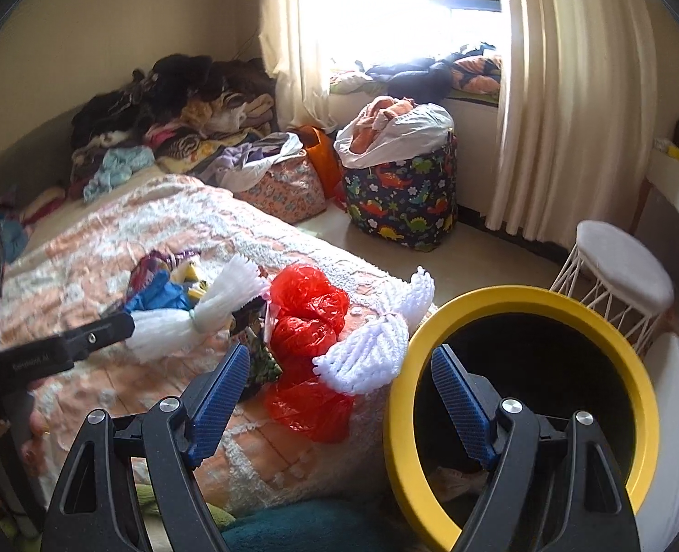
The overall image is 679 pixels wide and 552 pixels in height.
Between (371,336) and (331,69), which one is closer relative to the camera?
(371,336)

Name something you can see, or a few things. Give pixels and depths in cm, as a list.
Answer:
- yellow bin (517, 300): 23.7 cm

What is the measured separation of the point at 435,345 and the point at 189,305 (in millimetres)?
232

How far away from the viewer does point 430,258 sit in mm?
1148

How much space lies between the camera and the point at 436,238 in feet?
3.82

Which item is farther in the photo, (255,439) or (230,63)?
(230,63)

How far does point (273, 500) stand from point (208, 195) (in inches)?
21.46

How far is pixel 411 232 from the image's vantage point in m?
1.13

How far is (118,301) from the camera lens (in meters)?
0.26

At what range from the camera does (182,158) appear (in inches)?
52.20

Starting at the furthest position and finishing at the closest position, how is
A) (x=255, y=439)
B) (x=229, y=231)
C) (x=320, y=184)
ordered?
1. (x=320, y=184)
2. (x=229, y=231)
3. (x=255, y=439)

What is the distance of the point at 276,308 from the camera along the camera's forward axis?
0.21m

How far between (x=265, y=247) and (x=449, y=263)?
3.085ft

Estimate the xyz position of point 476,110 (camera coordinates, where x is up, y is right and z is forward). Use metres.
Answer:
(0.731, 0.605, 0.981)

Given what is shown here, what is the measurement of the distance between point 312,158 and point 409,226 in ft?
2.27

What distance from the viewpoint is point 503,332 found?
0.807 feet

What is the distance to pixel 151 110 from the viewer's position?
1133 mm

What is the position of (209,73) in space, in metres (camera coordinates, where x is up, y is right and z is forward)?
(1.164, -0.750, 1.176)
